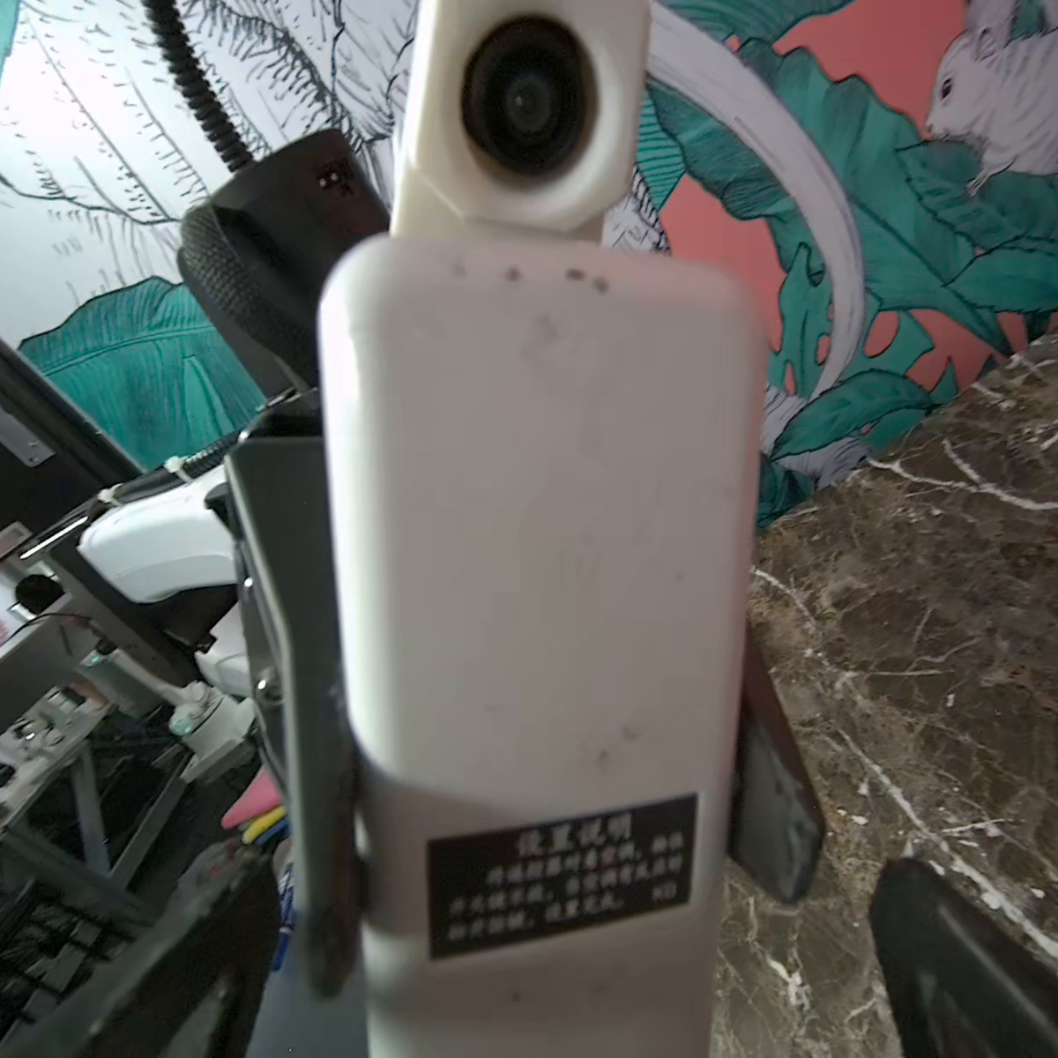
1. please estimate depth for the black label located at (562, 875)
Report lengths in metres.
About 0.082 metres
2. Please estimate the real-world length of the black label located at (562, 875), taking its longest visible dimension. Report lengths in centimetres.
About 3.7 centimetres
